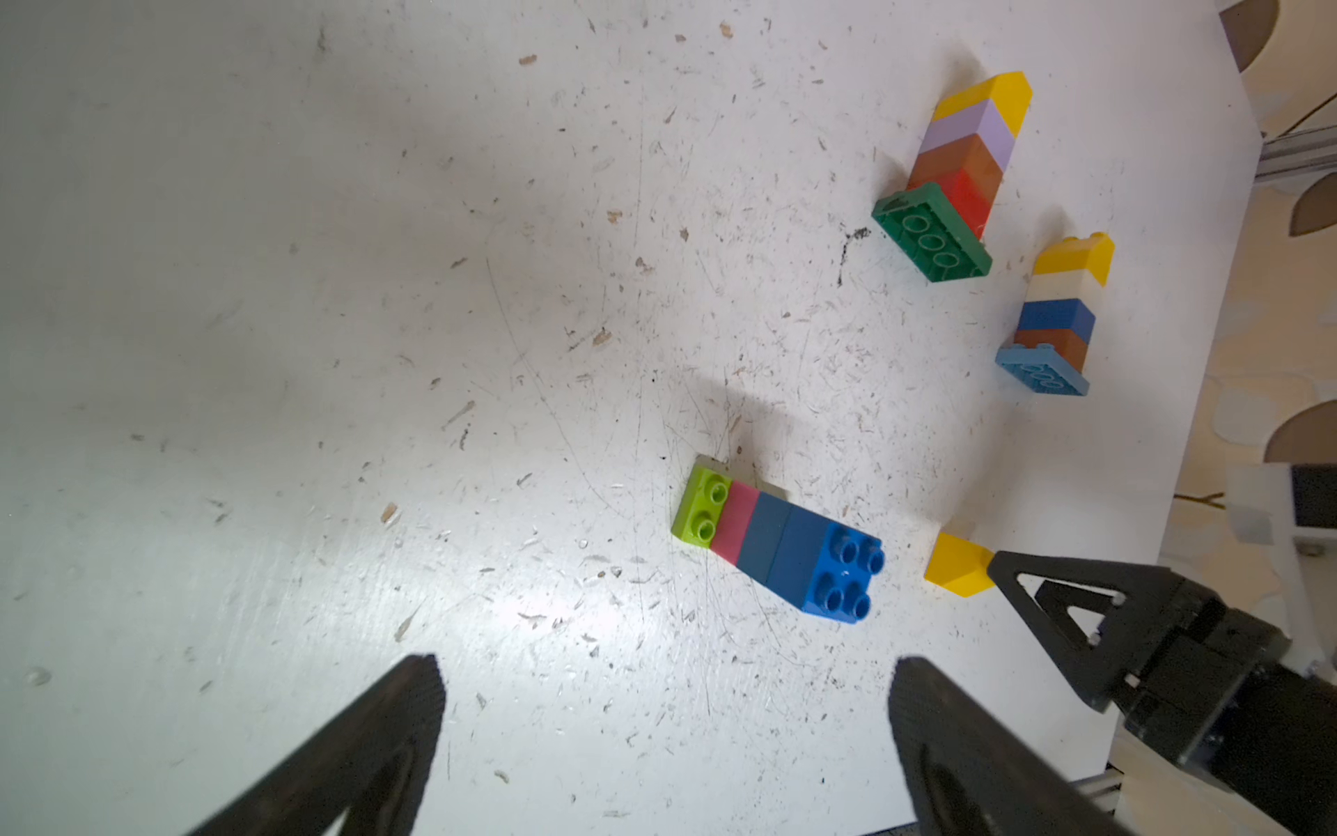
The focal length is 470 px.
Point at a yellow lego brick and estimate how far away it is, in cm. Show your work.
Pixel: (958, 564)
Edges: (953, 592), (973, 543)
Span in the image = √((973 − 953)² + (592 − 543)²) = 53 px
Real span ≈ 3.2 cm
Depth = focal length × real span / span in the image = 470 × 3.2 / 53 = 28.4 cm
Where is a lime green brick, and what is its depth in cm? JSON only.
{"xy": [707, 485], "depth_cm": 20.3}
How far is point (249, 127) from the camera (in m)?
0.128
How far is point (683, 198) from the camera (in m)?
0.193
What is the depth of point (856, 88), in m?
0.232
